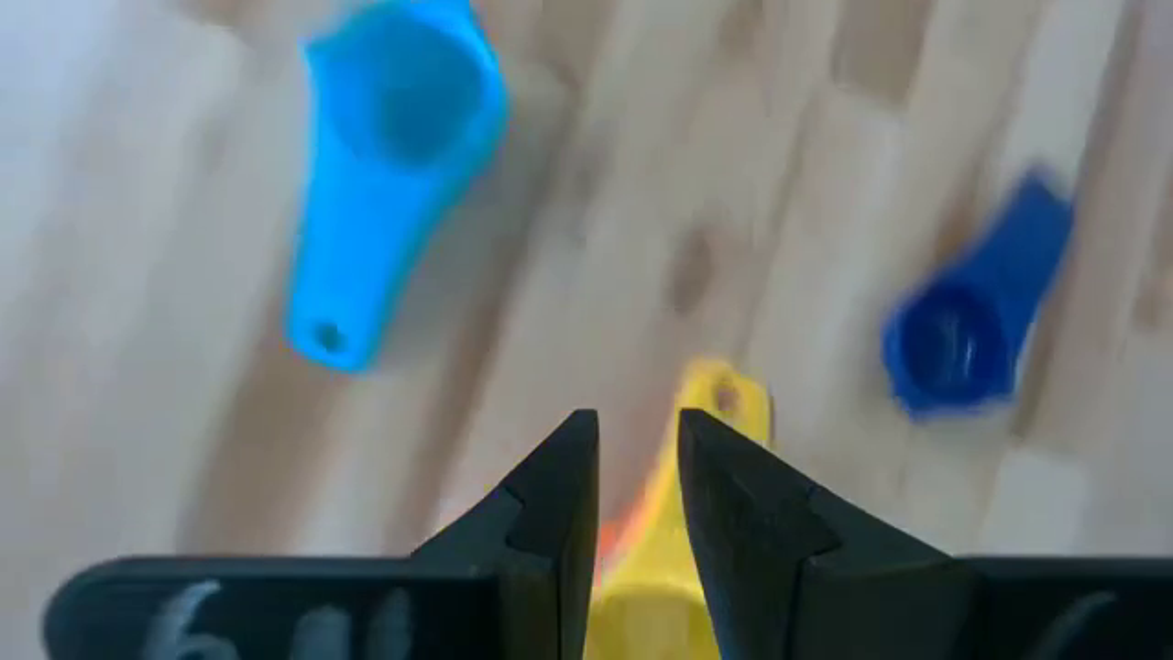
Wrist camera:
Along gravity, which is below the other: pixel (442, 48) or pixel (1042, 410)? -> pixel (1042, 410)
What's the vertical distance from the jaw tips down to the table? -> 125mm
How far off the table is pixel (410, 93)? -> 20mm
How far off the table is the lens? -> 233mm
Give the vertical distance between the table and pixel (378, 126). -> 24mm
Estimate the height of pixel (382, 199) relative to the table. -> 25mm
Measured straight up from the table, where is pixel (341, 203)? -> 24mm
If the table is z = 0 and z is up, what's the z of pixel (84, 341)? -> 0mm
